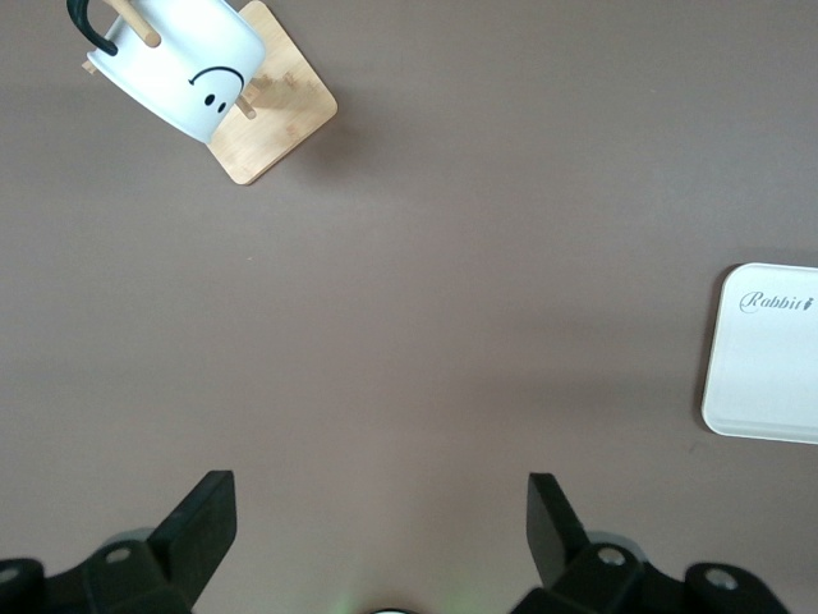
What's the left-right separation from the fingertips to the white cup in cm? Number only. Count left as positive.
13.9

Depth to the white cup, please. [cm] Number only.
33.2

